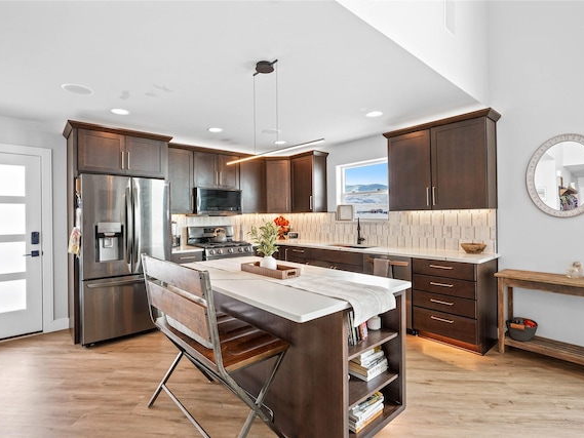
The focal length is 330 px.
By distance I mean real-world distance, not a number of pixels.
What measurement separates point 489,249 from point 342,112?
7.08 feet

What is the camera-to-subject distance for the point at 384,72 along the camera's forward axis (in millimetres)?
2559

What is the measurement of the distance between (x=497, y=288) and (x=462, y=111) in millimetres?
1898

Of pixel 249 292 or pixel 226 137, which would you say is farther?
pixel 226 137

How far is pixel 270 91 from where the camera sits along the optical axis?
290 cm

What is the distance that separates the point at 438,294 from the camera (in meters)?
3.37

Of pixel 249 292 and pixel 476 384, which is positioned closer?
pixel 249 292

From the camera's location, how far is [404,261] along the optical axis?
3629mm

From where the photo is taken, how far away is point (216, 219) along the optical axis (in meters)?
5.35

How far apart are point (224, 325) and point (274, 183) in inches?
145

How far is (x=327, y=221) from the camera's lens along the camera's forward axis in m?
5.34

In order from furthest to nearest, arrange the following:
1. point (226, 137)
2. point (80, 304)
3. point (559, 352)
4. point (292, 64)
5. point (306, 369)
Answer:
1. point (226, 137)
2. point (80, 304)
3. point (559, 352)
4. point (292, 64)
5. point (306, 369)

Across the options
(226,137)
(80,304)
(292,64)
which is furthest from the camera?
(226,137)

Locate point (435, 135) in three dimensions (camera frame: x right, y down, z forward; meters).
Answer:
(1.58, -0.92, 3.64)

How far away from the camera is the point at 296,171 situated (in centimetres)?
542

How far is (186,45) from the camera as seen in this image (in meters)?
2.10

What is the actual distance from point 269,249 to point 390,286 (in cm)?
88

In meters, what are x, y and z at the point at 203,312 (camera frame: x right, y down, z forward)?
(-0.42, 0.44, 1.54)

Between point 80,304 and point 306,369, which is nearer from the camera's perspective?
point 306,369

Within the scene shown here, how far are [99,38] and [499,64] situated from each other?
367 cm

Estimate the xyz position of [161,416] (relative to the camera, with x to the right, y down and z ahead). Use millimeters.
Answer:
(-883, 1339, 2187)

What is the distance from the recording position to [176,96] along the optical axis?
2.99 meters

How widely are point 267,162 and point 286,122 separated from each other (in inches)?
71.2
